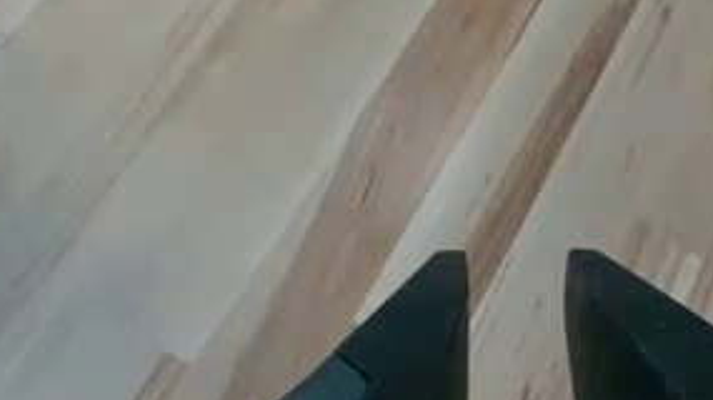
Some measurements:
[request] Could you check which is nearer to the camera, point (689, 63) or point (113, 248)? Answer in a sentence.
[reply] In this photo, of point (689, 63) and point (113, 248), the one closer to the camera is point (113, 248).
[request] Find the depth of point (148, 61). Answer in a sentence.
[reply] The range from the camera to point (148, 61) is 349 millimetres.
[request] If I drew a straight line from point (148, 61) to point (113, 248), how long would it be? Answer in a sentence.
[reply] The direct distance between point (148, 61) and point (113, 248) works out to 80 millimetres.
